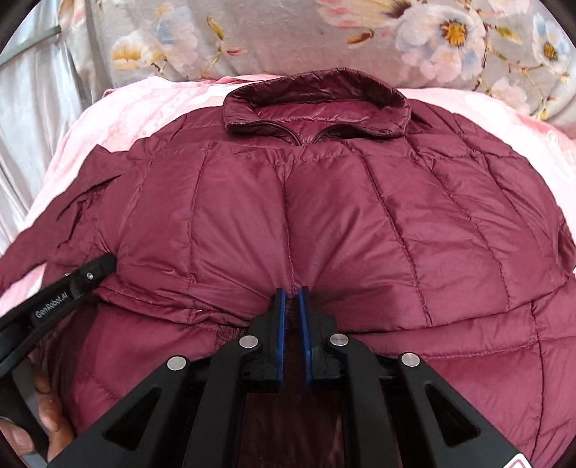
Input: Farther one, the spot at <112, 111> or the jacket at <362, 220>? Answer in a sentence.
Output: The spot at <112, 111> sits farther back.
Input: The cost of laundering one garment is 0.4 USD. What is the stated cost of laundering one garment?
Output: The stated cost of laundering one garment is 0.4 USD.
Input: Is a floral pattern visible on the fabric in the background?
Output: Yes, a floral pattern is visible on the fabric in the background.
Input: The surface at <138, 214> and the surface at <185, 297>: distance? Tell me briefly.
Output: roughly 3.7 inches
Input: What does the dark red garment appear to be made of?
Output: Smooth synthetic fabric
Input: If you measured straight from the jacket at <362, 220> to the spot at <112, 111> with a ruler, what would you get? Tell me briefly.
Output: Roughly 21.2 inches in a straight line.
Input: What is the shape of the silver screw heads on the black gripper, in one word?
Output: Round
